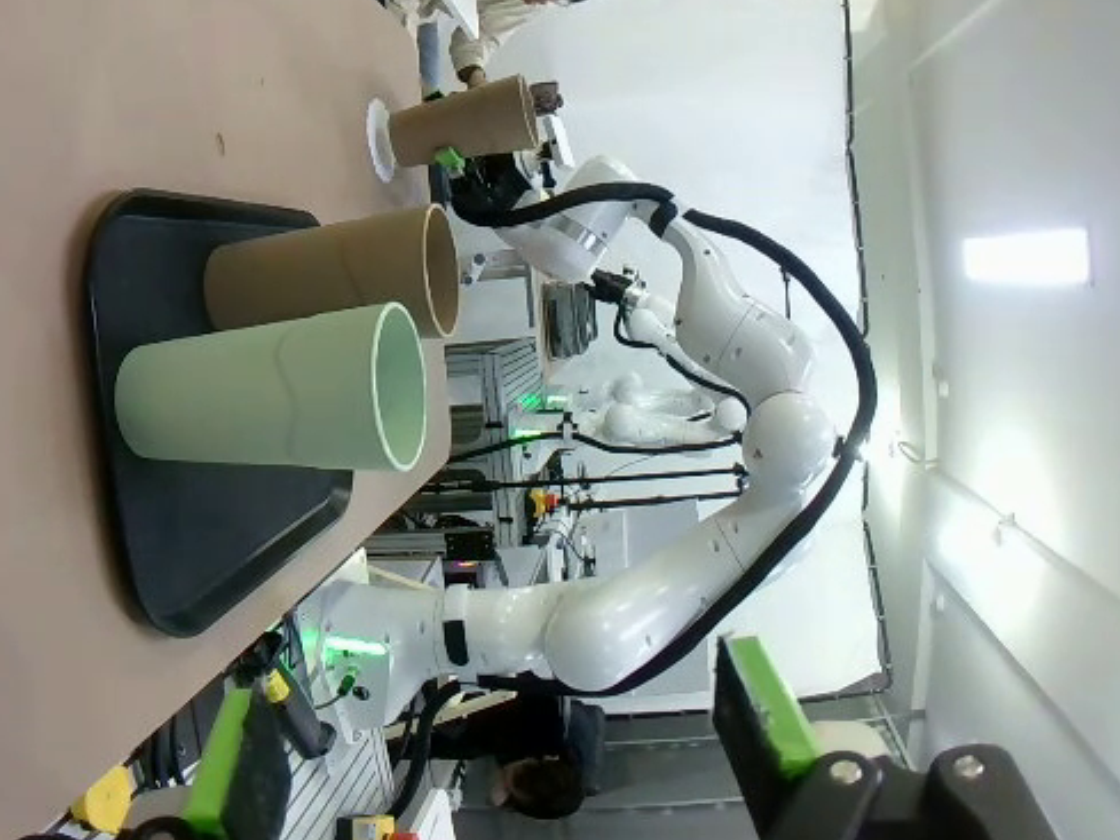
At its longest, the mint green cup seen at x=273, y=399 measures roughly 18 cm.
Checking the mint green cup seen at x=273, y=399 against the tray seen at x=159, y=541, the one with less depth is the mint green cup.
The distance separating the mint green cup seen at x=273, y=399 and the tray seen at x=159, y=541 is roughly 14 cm.
